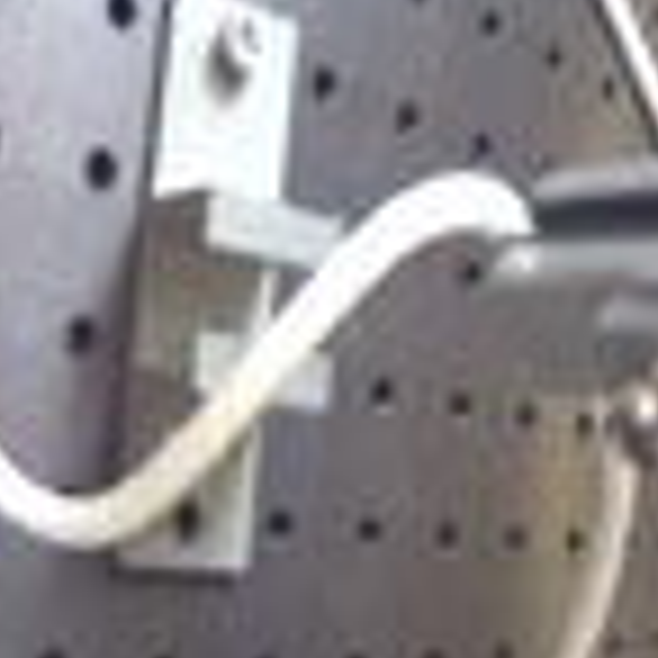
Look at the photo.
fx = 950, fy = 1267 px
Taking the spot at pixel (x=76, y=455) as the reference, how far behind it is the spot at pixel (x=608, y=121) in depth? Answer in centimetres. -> about 8.9 cm
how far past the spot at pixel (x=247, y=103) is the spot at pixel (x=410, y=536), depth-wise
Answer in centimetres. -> about 3.2 cm
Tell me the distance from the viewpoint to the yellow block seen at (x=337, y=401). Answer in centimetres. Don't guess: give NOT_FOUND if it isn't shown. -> NOT_FOUND
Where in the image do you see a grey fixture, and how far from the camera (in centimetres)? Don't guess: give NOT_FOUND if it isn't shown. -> (x=220, y=121), 18.9 cm
